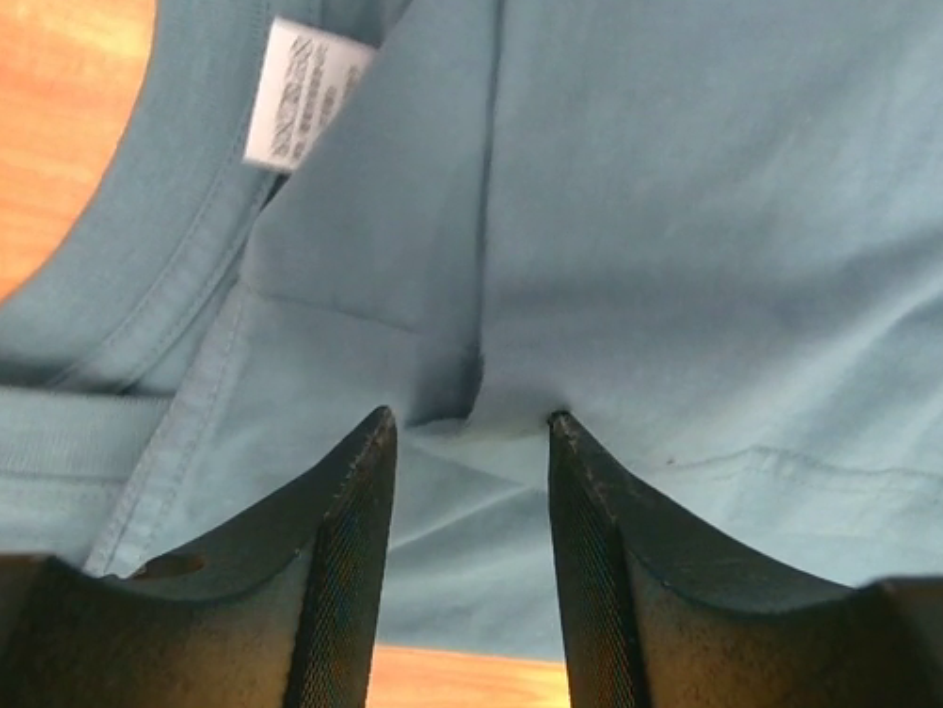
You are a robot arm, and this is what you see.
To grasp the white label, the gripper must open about 1.4cm.
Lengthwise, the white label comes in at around 2.6cm.
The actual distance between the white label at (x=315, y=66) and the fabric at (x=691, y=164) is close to 7.7cm.
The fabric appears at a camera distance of 15.1cm.
